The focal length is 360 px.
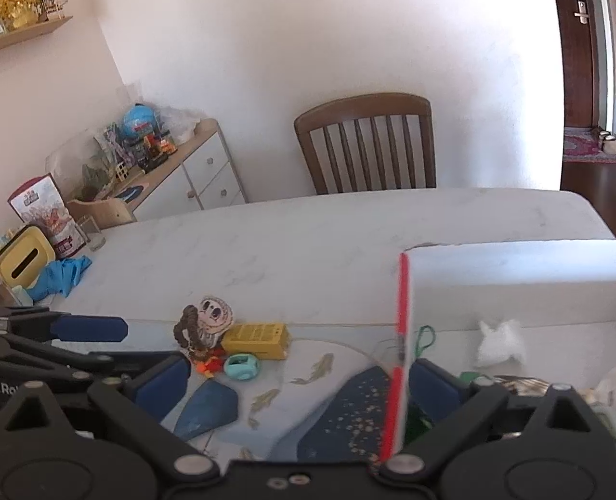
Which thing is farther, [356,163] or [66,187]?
[356,163]

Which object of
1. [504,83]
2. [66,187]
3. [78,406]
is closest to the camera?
[78,406]

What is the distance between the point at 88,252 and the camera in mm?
790

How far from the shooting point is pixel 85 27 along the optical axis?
1021 millimetres

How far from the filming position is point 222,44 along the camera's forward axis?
3.674 feet

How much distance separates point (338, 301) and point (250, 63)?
1.054 m

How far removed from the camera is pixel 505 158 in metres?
1.168

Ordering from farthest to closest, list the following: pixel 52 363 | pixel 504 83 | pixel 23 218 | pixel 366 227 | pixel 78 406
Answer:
pixel 504 83, pixel 23 218, pixel 366 227, pixel 52 363, pixel 78 406

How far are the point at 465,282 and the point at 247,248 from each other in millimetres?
374

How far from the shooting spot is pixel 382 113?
3.626 feet

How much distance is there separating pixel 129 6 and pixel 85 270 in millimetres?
1081

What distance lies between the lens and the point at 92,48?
1.074m

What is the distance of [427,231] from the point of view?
1.657 ft

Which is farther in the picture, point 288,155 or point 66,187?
point 288,155

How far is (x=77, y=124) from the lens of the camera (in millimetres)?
1048

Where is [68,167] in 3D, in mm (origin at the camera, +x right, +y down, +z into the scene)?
(-747, -274, 922)

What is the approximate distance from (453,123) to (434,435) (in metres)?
1.283

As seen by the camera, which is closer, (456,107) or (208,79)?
(456,107)

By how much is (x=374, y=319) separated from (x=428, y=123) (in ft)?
2.893

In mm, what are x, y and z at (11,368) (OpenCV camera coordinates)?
(-116, 44, 98)

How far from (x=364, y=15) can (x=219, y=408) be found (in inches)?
45.83

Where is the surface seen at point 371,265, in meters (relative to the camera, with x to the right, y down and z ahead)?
(0.085, 0.020, 0.479)

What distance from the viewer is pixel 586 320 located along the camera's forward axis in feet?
0.971
